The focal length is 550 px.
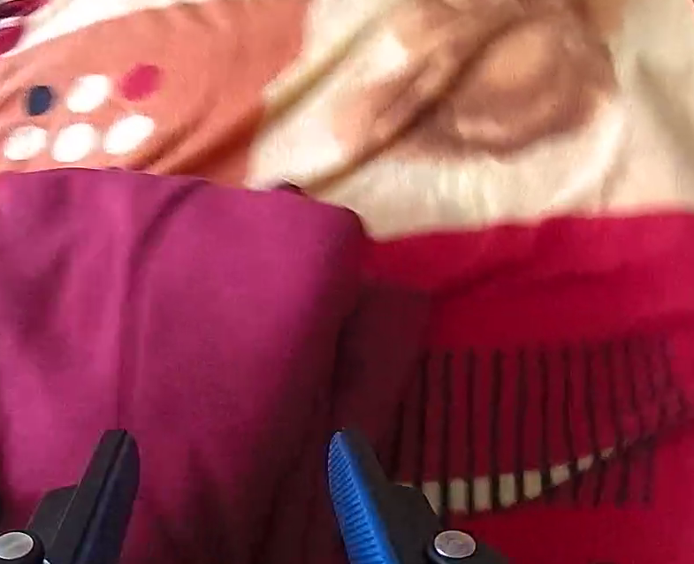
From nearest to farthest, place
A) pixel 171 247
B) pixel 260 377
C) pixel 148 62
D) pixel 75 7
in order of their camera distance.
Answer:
pixel 260 377
pixel 171 247
pixel 148 62
pixel 75 7

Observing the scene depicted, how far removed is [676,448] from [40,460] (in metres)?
0.233

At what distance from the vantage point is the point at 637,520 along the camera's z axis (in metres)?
0.162

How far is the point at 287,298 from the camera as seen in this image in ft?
0.588

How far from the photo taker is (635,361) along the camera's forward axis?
0.650ft

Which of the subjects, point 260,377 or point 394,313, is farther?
point 394,313

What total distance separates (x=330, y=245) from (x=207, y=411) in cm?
7.2

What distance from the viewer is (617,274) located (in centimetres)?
21.7

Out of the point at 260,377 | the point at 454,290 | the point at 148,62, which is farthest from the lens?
the point at 148,62

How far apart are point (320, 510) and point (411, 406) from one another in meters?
0.055

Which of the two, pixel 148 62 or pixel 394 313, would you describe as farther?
pixel 148 62

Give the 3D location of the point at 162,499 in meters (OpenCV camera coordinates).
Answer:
(-0.052, 0.064, 0.143)

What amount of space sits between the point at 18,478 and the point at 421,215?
205 mm

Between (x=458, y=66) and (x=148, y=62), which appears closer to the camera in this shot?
(x=458, y=66)

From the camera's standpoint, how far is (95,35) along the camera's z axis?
37.6 cm

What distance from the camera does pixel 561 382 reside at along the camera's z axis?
0.199 m

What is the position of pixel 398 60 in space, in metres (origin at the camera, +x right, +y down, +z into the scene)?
(0.032, -0.122, 0.285)

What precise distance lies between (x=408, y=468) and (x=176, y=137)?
0.783 ft

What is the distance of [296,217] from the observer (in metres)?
0.203

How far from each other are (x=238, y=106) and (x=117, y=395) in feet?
0.661

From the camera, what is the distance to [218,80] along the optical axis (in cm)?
31.9

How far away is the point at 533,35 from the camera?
0.866ft

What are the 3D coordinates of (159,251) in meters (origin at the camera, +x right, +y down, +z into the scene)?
(-0.071, -0.012, 0.200)
